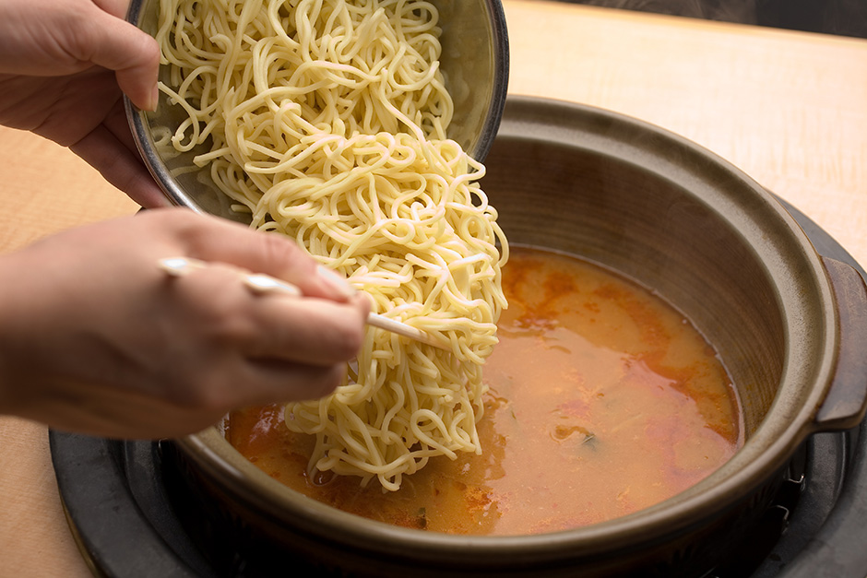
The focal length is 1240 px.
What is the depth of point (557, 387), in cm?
79.3
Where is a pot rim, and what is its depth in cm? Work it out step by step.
Pixel: (629, 524)
Opposite edges: (274, 519), (823, 265)
Apparent size = √((823 − 274)² + (519 − 265)²) = 605 px
Actual size ≈ 28.2 cm
Depth = focal length × actual size ÷ apparent size = 1240 × 28.2 ÷ 605 = 57.8 cm
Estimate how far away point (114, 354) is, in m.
0.480
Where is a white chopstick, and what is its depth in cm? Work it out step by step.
Pixel: (293, 290)
Opposite edges: (160, 260), (445, 346)
Apparent size = √((445 − 160)² + (346 − 260)²) = 298 px
Actual size ≈ 11.7 cm
Depth = focal length × actual size ÷ apparent size = 1240 × 11.7 ÷ 298 = 48.7 cm
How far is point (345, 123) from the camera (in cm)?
73.6
